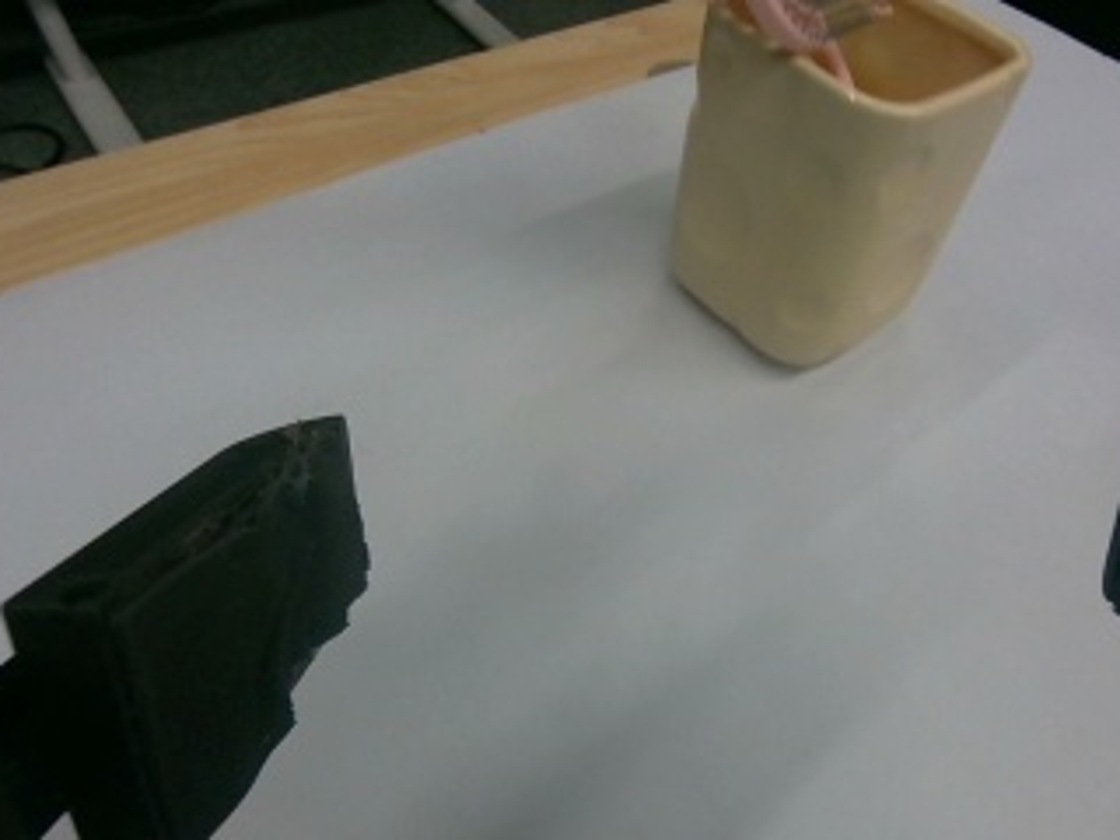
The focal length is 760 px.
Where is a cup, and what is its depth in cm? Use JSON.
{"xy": [831, 180], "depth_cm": 22.1}
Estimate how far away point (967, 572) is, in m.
0.245
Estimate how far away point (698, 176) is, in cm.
26.3
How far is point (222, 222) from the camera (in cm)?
30.2
